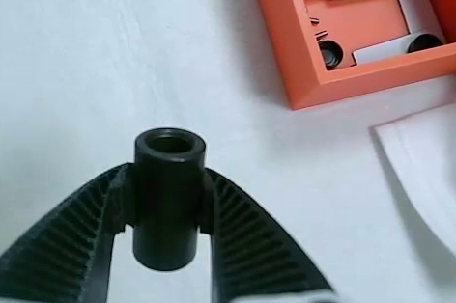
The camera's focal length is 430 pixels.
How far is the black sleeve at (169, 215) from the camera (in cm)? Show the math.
Actual size ≈ 4.6 cm
Edges: (167, 271), (174, 129)
Size in pixels = √((174 - 167)² + (271 - 129)²) = 142 px
Depth = focal length × actual size / size in pixels = 430 × 4.6 / 142 = 13.9 cm
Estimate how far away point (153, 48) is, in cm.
25.2
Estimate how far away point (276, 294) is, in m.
0.083
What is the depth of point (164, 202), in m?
0.130
